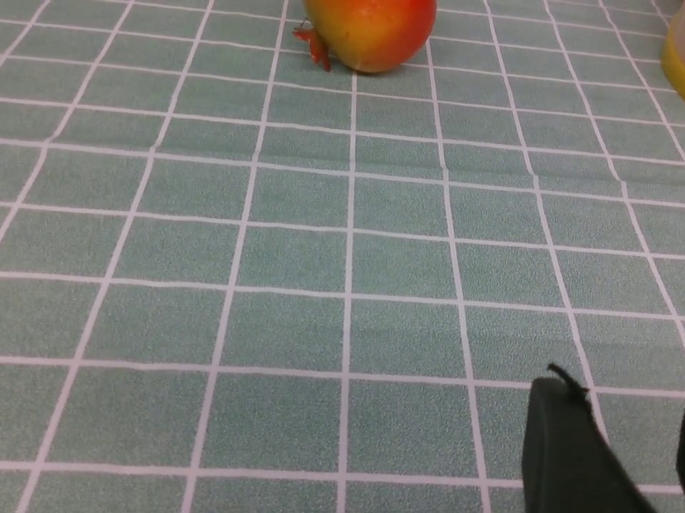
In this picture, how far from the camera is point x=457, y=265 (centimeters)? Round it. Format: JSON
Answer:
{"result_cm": 28}
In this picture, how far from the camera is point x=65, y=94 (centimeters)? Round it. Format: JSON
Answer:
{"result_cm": 34}
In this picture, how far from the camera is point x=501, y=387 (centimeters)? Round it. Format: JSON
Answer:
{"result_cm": 24}
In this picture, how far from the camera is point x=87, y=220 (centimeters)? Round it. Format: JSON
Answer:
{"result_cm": 28}
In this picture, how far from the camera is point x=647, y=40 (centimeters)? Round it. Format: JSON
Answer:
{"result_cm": 47}
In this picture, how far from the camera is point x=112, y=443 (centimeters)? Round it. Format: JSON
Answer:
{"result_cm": 21}
